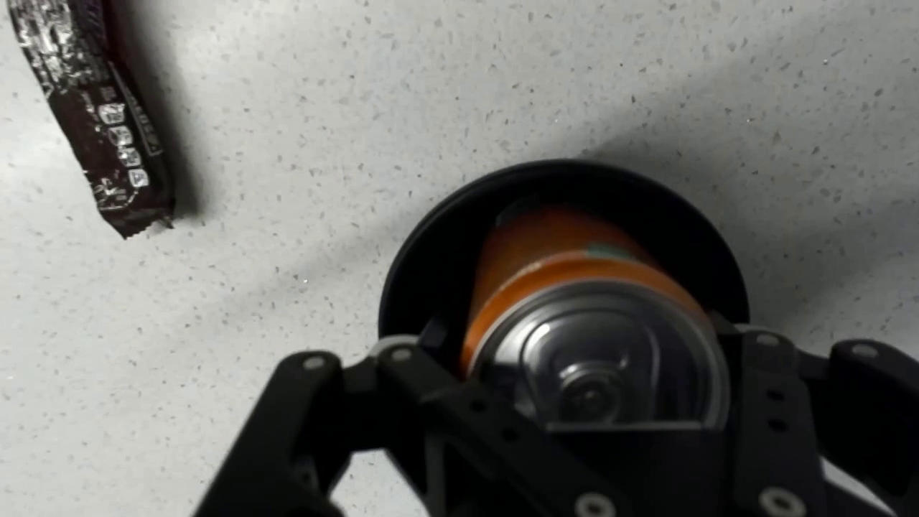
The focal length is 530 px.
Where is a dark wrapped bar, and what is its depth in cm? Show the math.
Position in the image: (101, 129)
Edges: (58, 122), (135, 92)
Span in pixels = √((135 − 58)² + (122 − 92)²) = 83 px
True span ≈ 3.0 cm
Depth = focal length × true span / span in pixels = 530 × 3.0 / 83 = 19.2 cm
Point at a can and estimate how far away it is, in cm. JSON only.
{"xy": [574, 266], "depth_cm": 12.0}
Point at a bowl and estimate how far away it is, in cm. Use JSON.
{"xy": [423, 266], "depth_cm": 18.7}
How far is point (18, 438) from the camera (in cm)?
28.7
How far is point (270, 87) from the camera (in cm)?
21.5
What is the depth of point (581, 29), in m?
0.199
